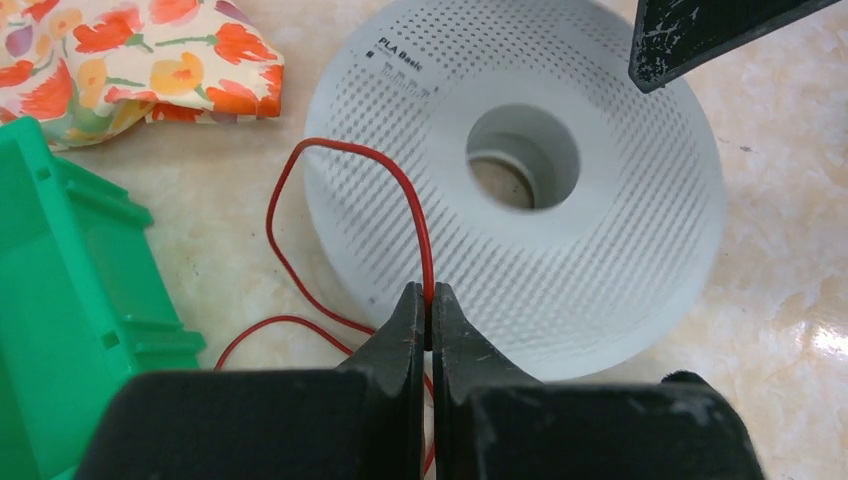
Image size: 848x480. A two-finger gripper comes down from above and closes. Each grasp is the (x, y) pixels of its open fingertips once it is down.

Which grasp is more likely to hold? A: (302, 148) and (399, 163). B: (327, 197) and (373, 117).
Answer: B

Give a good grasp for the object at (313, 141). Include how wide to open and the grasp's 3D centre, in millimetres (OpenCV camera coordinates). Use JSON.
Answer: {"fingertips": [[337, 182], [370, 133]], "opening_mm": 26, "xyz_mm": [-32, -35, 182]}

